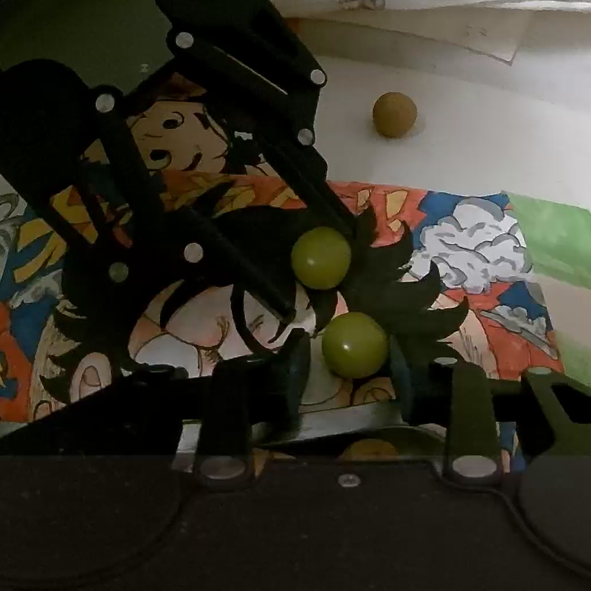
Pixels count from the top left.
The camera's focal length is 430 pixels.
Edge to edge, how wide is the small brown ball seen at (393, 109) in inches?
1.0 inches
